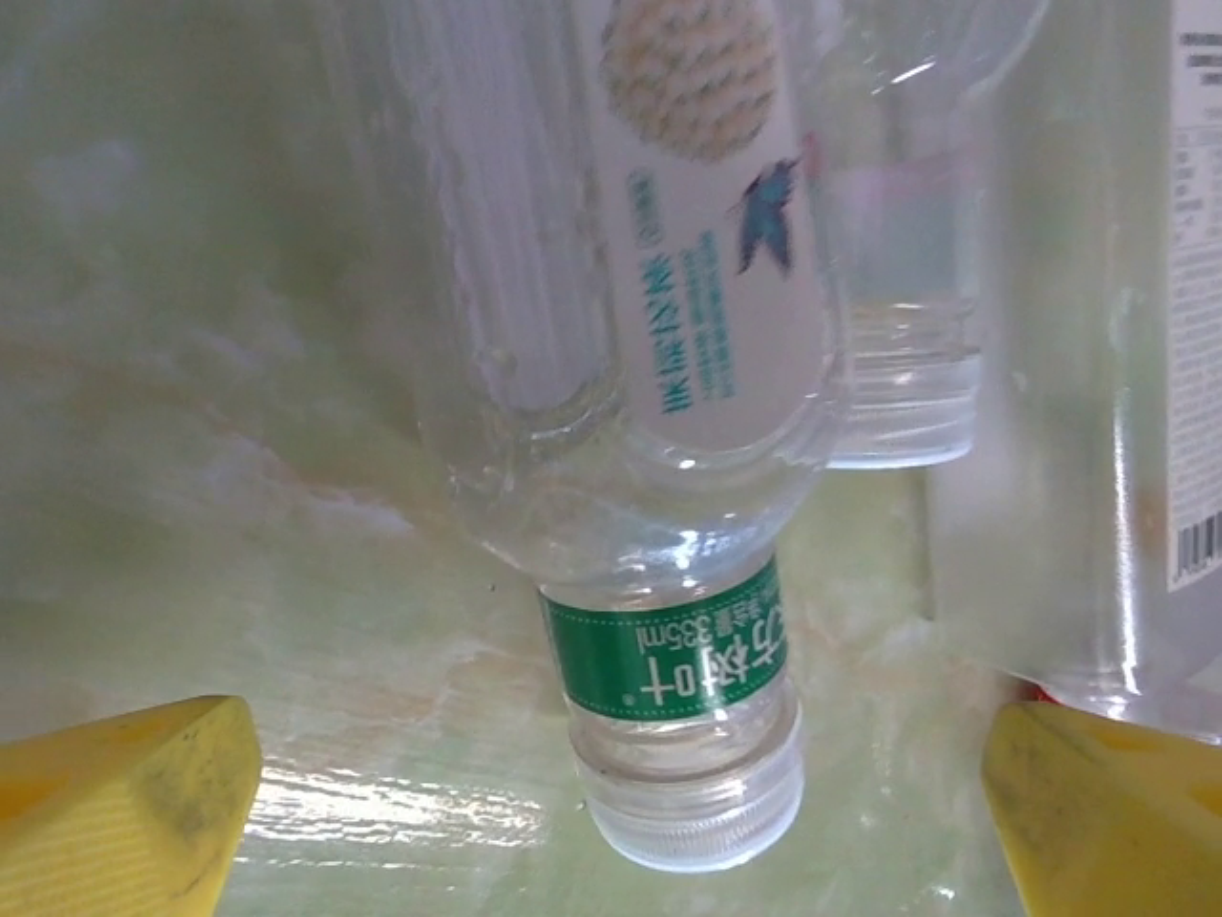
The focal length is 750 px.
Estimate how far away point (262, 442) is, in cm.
12.0
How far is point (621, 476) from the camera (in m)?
0.091
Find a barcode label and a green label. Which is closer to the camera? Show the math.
Barcode label: pixel (1198, 545), depth ≈ 16.3 cm
Green label: pixel (684, 660), depth ≈ 11.0 cm
Comparison: 11.0 < 16.3
Closer to the camera: green label
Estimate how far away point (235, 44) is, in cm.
11.2
